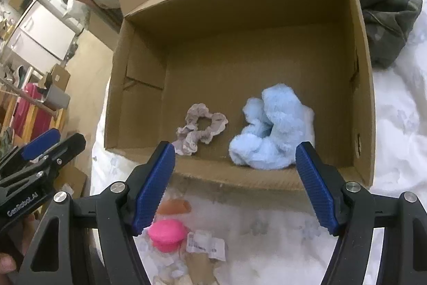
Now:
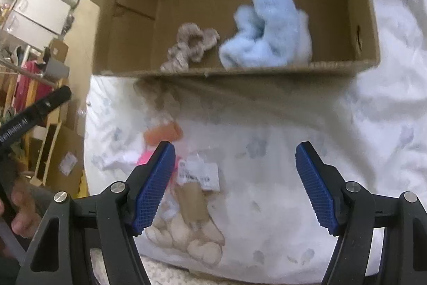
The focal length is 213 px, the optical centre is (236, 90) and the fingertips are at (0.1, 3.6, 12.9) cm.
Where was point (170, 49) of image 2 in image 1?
[179, 128]
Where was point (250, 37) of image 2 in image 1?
[258, 135]
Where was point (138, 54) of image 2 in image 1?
[147, 128]
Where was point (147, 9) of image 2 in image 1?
[155, 80]
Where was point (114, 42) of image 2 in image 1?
[124, 117]
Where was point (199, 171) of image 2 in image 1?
[207, 243]
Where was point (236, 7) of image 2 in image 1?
[245, 99]
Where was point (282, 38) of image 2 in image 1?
[289, 143]
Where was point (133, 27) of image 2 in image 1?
[143, 100]
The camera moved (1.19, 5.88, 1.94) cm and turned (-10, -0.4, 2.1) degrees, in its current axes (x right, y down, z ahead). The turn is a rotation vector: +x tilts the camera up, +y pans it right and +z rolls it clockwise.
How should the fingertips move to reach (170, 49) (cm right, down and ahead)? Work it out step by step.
Same point in image 1: (179, 128)
Lens distortion: too large to triangulate
Depth ≈ 26.3 cm
Right of the camera ≈ -8.6 cm
Down from the camera ≈ -5.4 cm
From the fingertips = (right, down, depth) - fingertips = (-8.6, -5.4, 26.3) - (0.1, 3.6, 12.9) = (-8.7, -9.0, 13.4) cm
Between the fingers? no
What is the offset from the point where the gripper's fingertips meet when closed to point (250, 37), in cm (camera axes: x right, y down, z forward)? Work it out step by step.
Same point in image 1: (258, 135)
Lens distortion: small
With the camera's turn undone = (258, 135) rotated by (10, 0.4, -2.1) degrees = (260, 96)
Parallax in y = 96 - 37 = 59 px
Pixels from centre = 96 - 90 = 6 px
Depth = (focal length · move down - pixels from centre · move ahead) / parallax = (213 · 5.88 - 6 · 1.94) / 59 = (1252.44 - 11.64) / 59 = 1240.8 / 59 = 21.0 cm
Right of the camera = (x - centre x) · depth / focal length = (250 - 236) · 21.0 / 213 = 1.4 cm
Down from the camera = (y - centre y) · depth / focal length = (37 - 90) · 21.0 / 213 = -5.2 cm
From the fingertips = (right, down, depth) - fingertips = (1.4, -5.2, 21.0) - (0.1, 3.6, 12.9) = (1.3, -8.8, 8.1) cm
Between the fingers? no
